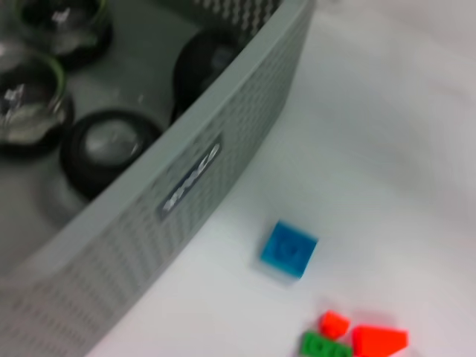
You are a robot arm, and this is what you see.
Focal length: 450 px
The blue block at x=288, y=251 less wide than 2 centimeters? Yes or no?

no

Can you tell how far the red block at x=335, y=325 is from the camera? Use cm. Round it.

29 centimeters

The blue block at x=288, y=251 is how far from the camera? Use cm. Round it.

32 centimeters

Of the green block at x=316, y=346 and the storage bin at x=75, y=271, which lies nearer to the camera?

the storage bin

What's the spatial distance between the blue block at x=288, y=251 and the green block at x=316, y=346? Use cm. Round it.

6 centimeters

